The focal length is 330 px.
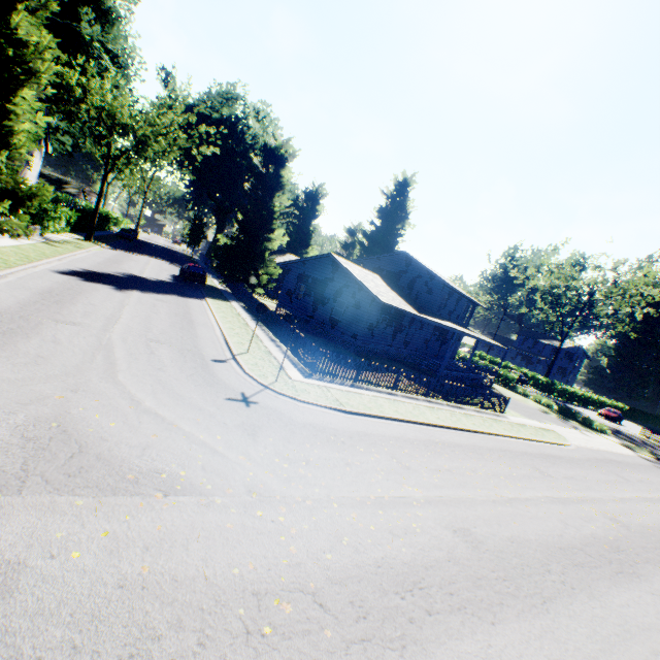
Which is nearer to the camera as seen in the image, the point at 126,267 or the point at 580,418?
the point at 126,267

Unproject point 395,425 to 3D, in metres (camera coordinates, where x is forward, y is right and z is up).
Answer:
(12.75, 2.53, -3.69)

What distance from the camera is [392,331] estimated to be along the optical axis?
27.9 meters

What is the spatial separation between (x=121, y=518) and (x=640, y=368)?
97512 mm

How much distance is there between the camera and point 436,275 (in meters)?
31.4

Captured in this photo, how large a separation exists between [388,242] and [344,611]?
5207cm

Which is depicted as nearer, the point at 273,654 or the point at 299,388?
the point at 273,654

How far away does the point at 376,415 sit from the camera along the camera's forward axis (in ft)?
42.1

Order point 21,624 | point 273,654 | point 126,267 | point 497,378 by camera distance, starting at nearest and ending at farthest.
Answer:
point 21,624, point 273,654, point 126,267, point 497,378

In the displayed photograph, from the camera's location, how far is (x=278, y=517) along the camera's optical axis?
19.1ft

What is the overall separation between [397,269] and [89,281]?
26.7 metres

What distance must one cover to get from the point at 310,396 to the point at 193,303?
13.3 meters

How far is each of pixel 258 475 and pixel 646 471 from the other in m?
26.5

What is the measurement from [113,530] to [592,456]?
80.8ft

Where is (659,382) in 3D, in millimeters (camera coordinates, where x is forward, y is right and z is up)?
(78062, 77941, -12319)

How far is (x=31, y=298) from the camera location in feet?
39.4

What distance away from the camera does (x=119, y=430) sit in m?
6.56

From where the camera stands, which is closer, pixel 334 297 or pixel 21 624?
pixel 21 624

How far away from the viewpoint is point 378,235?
176 ft

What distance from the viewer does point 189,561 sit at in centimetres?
446

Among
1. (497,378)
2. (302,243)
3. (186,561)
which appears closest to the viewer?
(186,561)

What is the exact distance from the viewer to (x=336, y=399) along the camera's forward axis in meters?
12.9

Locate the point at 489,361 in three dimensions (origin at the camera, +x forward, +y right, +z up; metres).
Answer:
(60.41, 29.16, -5.76)
